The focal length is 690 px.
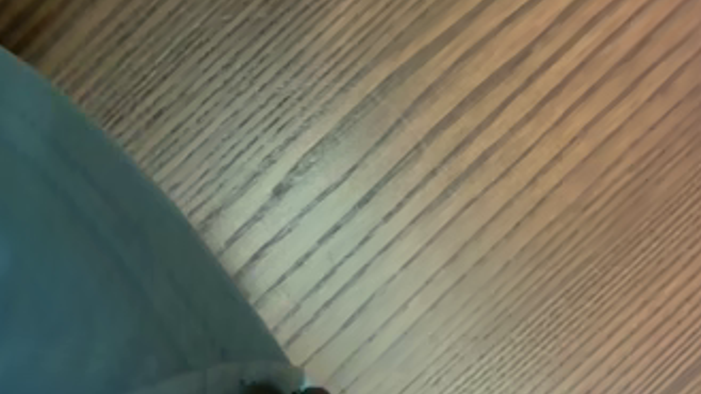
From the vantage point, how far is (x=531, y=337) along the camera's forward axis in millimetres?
267

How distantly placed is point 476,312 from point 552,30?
99 mm

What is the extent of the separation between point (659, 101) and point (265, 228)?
0.14 metres

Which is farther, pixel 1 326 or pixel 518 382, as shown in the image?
pixel 518 382

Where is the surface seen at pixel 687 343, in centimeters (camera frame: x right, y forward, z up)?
(14.0, 30.7, -6.2)

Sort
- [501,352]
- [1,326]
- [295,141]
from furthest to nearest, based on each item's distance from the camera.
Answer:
1. [501,352]
2. [295,141]
3. [1,326]

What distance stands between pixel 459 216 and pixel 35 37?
13.7 centimetres

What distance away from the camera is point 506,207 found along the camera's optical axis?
23.3 cm

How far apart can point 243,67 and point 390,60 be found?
0.04m

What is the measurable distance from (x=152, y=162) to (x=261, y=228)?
38mm

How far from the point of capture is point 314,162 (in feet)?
0.65

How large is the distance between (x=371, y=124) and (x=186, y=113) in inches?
2.12

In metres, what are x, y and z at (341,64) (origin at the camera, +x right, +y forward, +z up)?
(-0.003, 0.187, 0.036)

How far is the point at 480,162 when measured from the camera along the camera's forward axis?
0.725ft

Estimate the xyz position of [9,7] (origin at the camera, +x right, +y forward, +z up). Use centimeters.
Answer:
(-7.7, 14.8, 4.3)

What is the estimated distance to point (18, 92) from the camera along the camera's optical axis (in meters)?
0.15

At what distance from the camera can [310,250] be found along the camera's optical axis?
210 millimetres

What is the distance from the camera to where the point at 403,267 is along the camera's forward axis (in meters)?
0.23

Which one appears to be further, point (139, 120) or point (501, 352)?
point (501, 352)

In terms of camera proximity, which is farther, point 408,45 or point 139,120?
point 408,45

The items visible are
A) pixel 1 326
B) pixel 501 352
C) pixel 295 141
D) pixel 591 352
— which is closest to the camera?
pixel 1 326

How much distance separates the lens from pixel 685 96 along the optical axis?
9.56 inches

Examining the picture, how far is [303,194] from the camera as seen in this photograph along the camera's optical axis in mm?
201
